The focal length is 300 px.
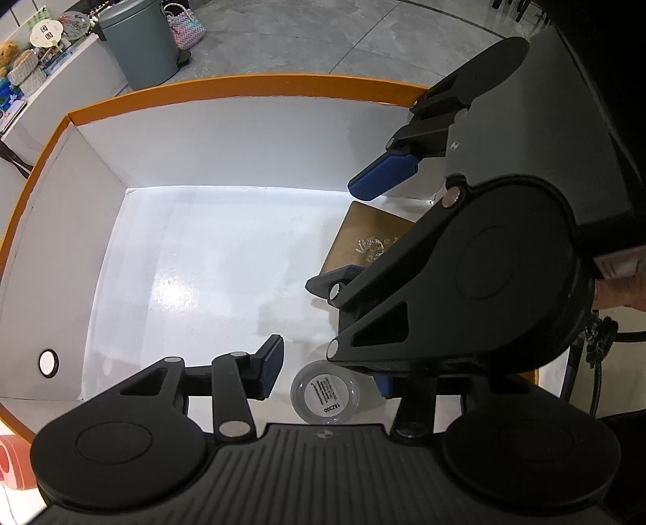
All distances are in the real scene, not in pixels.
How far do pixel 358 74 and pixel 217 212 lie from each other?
35.84 inches

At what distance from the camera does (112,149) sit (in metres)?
0.176

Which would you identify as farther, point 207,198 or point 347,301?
point 207,198

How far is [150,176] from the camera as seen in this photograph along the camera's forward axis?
0.211m

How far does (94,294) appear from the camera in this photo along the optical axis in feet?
0.630

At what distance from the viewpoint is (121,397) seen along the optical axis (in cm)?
6.2

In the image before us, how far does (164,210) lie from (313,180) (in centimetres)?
12.3

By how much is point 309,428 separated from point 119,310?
19.9 centimetres

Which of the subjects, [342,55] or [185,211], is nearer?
[185,211]

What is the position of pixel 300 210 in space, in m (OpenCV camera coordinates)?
(-0.016, -0.043, 0.214)

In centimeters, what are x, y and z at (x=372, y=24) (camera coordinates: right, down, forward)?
(21.8, -110.1, 100.4)

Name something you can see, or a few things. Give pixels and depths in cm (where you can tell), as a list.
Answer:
- small clear round jar (325, 397)
- grey pedal bin (141, 44): 67.7 cm
- crest (363, 238)

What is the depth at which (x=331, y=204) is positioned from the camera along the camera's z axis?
0.216 meters

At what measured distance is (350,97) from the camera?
0.142 m

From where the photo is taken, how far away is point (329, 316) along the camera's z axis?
0.627 ft

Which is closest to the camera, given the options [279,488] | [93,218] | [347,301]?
[279,488]

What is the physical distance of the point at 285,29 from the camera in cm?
98.8

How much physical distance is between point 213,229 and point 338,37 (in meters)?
1.179
